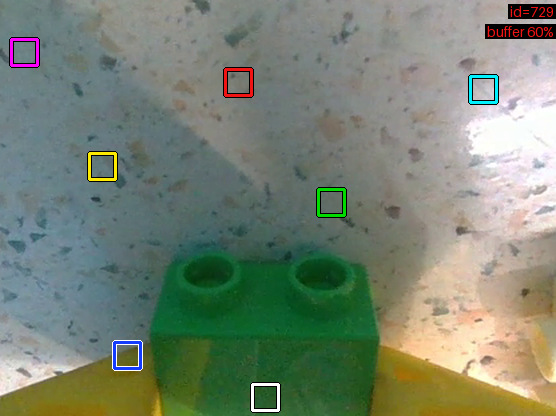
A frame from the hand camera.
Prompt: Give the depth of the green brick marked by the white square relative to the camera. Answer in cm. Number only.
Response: 7.9

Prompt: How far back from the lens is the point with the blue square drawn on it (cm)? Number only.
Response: 8.3

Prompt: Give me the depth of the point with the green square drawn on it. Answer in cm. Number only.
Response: 7.7

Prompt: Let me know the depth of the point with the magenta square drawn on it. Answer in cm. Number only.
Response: 6.6

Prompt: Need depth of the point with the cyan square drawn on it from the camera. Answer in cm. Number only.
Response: 6.7

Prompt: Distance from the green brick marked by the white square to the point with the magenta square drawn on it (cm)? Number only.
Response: 5.9

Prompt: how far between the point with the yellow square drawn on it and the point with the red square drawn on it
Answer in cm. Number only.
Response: 2.4

